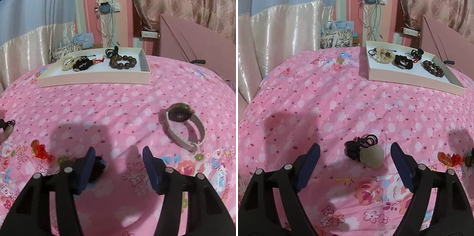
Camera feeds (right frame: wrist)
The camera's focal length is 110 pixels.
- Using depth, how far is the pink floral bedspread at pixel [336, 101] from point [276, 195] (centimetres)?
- about 18.6 cm
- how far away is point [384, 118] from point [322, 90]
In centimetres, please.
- about 13.2 cm
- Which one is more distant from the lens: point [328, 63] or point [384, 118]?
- point [328, 63]
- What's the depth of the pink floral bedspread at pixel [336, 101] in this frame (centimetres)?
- about 20.1 cm
